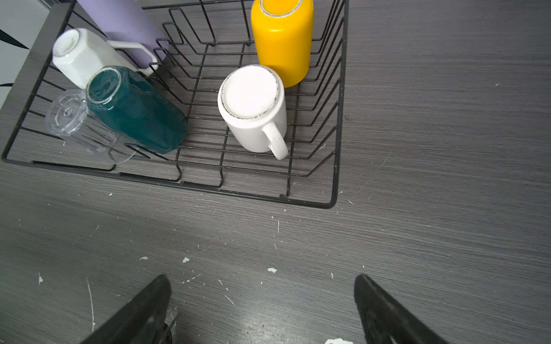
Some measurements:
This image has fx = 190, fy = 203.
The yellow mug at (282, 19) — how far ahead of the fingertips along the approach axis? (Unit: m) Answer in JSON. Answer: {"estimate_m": 0.215}
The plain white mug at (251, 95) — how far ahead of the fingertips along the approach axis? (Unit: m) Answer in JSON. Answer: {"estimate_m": 0.177}
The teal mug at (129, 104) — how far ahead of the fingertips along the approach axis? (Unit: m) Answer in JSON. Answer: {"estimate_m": 0.173}
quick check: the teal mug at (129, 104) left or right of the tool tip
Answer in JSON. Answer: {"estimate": "left"}
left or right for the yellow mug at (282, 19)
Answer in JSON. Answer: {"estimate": "right"}
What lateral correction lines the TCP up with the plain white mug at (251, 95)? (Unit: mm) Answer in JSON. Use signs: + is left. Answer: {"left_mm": 18}
